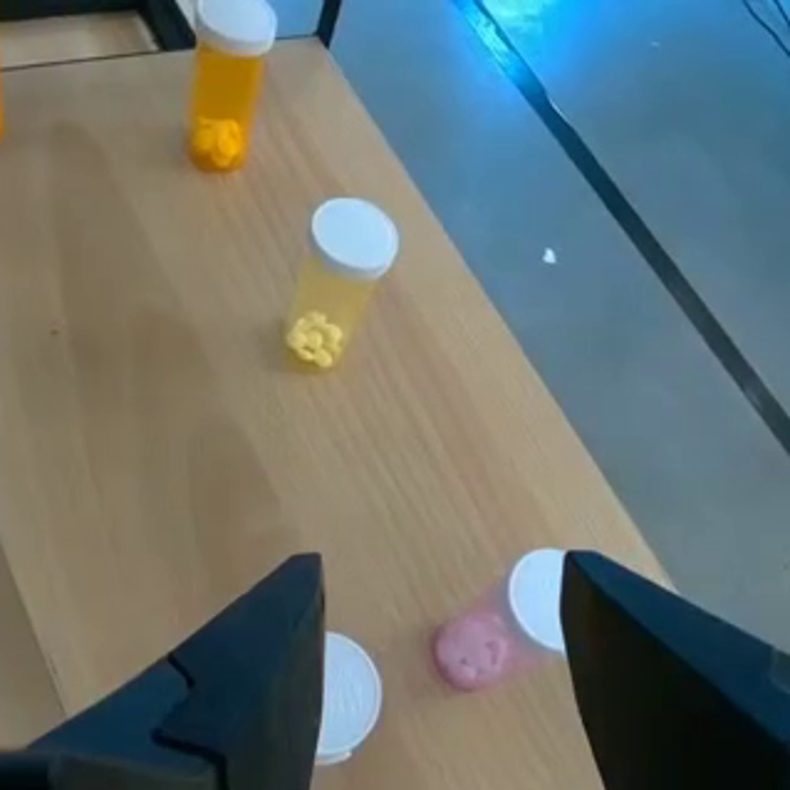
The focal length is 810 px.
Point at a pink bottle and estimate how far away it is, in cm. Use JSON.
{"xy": [526, 630], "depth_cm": 19.2}
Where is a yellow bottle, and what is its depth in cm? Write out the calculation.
Position in the image: (234, 48)
Opposite edges: (194, 82), (258, 87)
Apparent size = √((258 - 194)² + (87 - 82)²) = 64 px
Real size ≈ 2.2 cm
Distance = focal length · real size / apparent size = 810 · 2.2 / 64 = 27.8 cm
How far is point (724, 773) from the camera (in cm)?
6.7
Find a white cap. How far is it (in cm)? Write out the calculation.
Position in the image: (350, 226)
Opposite edges: (310, 238), (397, 238)
Apparent size = 397 - 310 = 87 px
Real size ≈ 2.6 cm
Distance = focal length · real size / apparent size = 810 · 2.6 / 87 = 24.2 cm
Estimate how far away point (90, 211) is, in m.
0.289
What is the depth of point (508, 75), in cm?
203.1
